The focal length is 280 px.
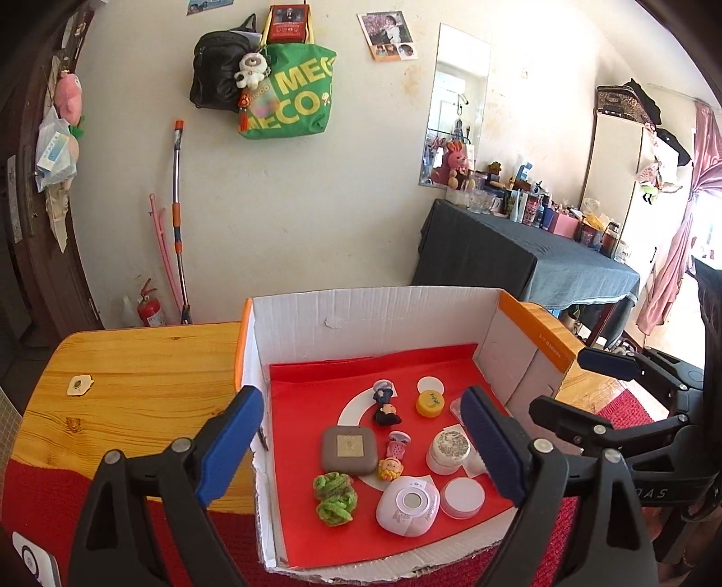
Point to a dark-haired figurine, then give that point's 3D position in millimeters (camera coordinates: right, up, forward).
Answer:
(385, 403), at (24, -90, 266)

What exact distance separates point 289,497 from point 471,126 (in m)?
1.462

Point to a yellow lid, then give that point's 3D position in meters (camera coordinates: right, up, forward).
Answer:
(430, 403), at (0.072, -0.095, 0.274)

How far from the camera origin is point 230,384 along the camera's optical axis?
0.937 ft

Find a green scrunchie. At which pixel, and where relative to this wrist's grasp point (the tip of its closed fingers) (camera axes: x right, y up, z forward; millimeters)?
(335, 492), offset (-19, -99, 44)

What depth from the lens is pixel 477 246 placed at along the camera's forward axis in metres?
0.951

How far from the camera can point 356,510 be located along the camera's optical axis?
0.598 feet

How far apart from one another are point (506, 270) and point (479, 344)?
0.604 m

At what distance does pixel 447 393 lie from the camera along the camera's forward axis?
300 millimetres

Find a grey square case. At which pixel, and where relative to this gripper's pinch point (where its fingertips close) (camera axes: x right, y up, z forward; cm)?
[349, 450], offset (-1.0, -8.2, 8.4)

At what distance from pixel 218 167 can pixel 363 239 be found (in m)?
0.732

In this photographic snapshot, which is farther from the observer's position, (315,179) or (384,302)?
(315,179)

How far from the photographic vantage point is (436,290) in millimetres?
285

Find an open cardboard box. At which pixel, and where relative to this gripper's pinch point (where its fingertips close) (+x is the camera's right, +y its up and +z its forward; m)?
(361, 312), offset (0.000, 0.036, 0.146)

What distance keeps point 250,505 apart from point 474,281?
3.298 ft

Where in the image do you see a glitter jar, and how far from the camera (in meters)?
(448, 452), 0.205 meters

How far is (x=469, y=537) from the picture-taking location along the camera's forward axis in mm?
149

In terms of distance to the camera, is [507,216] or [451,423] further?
[507,216]

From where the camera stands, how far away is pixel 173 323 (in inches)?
48.04

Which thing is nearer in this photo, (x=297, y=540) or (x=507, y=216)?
(x=297, y=540)

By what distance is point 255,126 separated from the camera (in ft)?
2.435

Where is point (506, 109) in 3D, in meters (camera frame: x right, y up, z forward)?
(0.738, 1.038, 0.983)

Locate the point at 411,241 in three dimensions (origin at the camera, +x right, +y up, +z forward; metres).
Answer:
(0.246, 0.356, 1.325)
